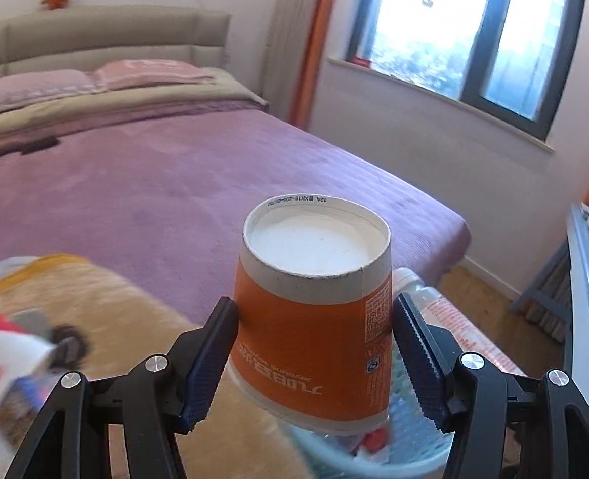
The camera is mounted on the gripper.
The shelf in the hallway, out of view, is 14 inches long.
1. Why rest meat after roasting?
Resting lets the juices settle so less is lost when the meat is cut.
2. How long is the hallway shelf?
The hallway shelf is 14 inches long.
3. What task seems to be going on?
Picking up or moving a held object.
4. Tell me if the spot at pixel [334, 348] is nearer to the camera than 40 millimetres.
nope
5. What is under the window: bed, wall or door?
A wall.
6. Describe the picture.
A black two-fingered gripper holds an orange and white cup-like object in a bedroom, with a purple-covered bed, a window and a light blue basin behind it.
